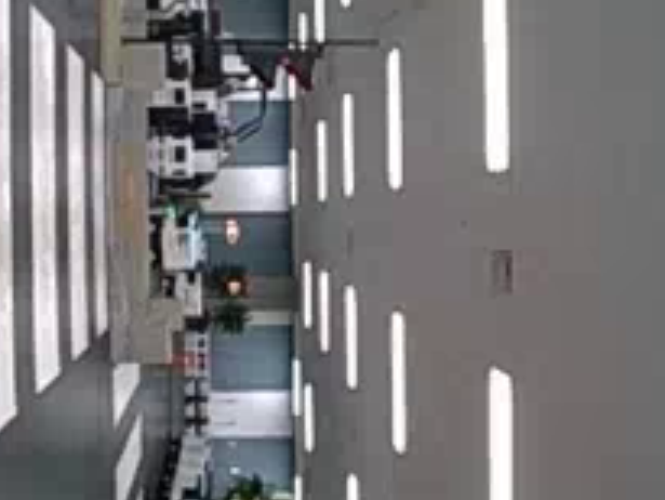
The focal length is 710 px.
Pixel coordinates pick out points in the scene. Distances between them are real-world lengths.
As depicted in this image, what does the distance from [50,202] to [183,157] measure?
4.953m

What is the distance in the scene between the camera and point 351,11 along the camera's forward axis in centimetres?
828.1

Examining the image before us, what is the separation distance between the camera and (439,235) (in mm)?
5509

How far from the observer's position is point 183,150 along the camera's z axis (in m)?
8.977

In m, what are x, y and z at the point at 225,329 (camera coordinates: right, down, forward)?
(-2.127, 1.561, 13.763)

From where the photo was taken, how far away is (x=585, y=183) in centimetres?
339.8

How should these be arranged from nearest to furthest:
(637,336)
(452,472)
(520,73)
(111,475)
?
(637,336)
(520,73)
(452,472)
(111,475)

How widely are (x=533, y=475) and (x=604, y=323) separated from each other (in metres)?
1.129

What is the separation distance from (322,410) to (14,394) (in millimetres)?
7863

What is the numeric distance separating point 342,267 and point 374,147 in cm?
229.9

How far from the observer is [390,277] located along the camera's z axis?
23.254 feet

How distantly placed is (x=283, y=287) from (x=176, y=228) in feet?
16.442

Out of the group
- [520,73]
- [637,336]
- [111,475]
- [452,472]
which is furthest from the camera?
[111,475]

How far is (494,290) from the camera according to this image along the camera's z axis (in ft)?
14.618

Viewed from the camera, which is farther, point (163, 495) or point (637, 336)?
point (163, 495)

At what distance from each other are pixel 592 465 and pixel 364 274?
16.088 feet

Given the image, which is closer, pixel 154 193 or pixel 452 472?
pixel 452 472

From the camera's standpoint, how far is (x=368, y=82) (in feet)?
25.317

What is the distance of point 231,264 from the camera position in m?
13.764

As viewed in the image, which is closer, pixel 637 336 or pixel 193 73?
pixel 637 336

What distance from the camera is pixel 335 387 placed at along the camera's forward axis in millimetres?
9933

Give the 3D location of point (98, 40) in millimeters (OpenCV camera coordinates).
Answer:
(-2015, -1821, 5788)

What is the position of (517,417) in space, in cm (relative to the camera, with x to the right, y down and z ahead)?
(99.0, 92.1, 418.5)
